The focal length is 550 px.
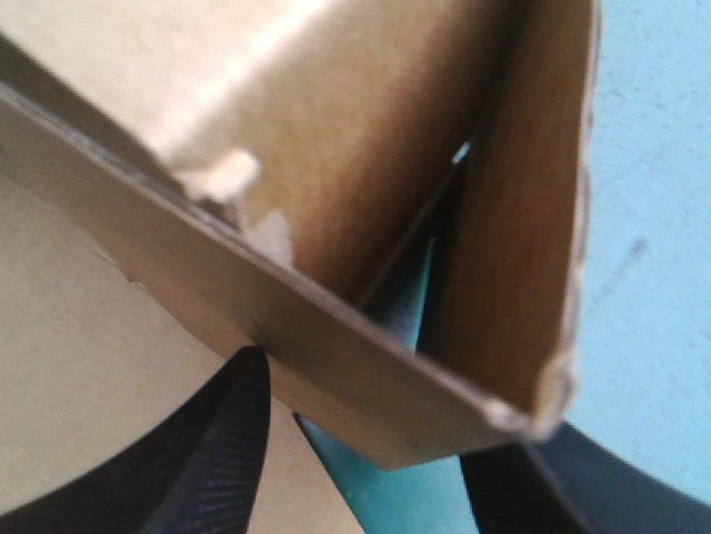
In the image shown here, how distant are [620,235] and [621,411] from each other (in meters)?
0.079

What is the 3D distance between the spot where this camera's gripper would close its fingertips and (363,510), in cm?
11.8

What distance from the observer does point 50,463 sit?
221 millimetres

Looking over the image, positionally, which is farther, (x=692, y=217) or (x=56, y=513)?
(x=692, y=217)

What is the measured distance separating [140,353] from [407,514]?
0.418 ft

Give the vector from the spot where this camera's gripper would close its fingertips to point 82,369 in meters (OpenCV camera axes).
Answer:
(-0.115, 0.022, 0.110)

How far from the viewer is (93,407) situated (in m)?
0.228

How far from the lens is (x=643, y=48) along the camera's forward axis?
11.42 inches

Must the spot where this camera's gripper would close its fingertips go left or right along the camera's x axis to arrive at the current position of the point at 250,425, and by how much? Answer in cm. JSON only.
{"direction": "left", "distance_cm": 2.1}

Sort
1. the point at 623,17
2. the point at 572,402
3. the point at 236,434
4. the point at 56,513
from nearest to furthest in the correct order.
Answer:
the point at 56,513, the point at 236,434, the point at 572,402, the point at 623,17

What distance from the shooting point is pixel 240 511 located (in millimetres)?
99

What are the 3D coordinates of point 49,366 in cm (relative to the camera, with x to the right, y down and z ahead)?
(-12.8, 5.3, 23.2)

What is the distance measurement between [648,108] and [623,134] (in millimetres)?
20

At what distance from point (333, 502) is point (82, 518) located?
176 millimetres

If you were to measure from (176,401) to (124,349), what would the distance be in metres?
0.032

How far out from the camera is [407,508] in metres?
0.214

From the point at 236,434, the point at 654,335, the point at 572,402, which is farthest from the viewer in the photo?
the point at 654,335

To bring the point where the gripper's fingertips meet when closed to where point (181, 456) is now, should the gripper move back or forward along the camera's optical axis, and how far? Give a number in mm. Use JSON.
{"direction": "back", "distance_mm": 45}

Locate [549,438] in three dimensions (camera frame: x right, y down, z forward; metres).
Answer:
(0.029, 0.030, 0.083)

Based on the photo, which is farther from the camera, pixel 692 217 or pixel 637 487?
pixel 692 217

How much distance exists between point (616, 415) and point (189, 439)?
0.205 metres

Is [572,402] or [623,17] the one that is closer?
[572,402]

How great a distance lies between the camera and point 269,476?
222mm

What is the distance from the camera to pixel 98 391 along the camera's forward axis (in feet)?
0.755

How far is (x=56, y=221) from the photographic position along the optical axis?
9.97 inches

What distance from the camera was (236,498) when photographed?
3.72 inches

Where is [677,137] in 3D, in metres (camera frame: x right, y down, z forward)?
(0.159, -0.051, 0.274)
